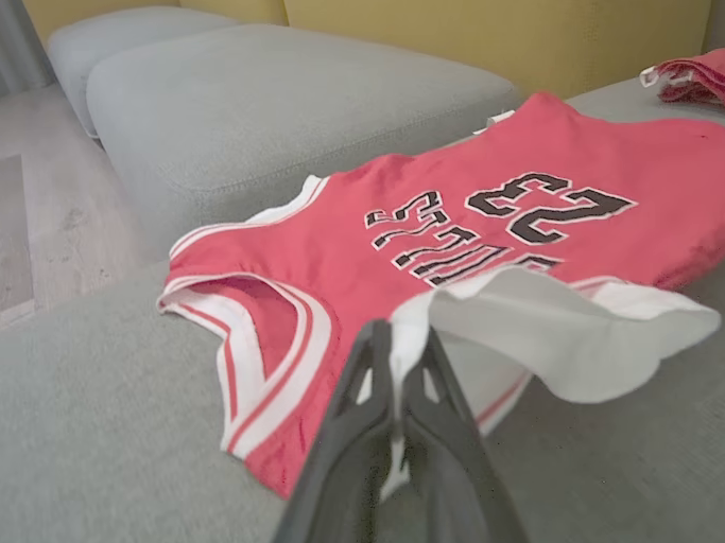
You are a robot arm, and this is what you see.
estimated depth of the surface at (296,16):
60 in
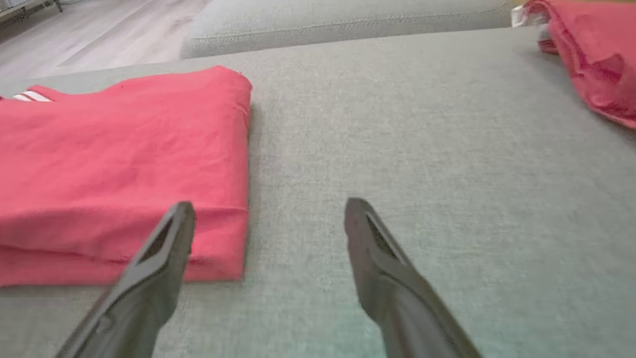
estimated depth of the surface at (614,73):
9 in
